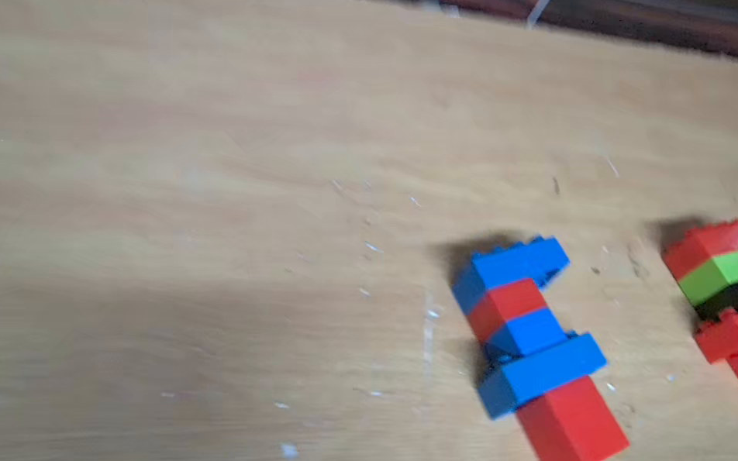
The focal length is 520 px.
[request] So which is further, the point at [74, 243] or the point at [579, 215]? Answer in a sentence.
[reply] From the camera's viewpoint, the farther of the point at [74, 243] and the point at [579, 215] is the point at [579, 215].
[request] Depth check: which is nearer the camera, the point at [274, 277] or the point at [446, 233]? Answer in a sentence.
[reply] Depth-wise, of the point at [274, 277] and the point at [446, 233], the nearer is the point at [274, 277].
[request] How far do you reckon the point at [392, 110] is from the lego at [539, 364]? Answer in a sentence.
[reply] The estimated distance from the lego at [539, 364] to the point at [392, 110] is 20.5 cm.
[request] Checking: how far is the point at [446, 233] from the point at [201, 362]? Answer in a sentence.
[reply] The distance of the point at [446, 233] from the point at [201, 362] is about 17.5 cm.
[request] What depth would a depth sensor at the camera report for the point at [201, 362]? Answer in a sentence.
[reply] Seen from the camera, the point at [201, 362] lies at a depth of 25.4 cm.
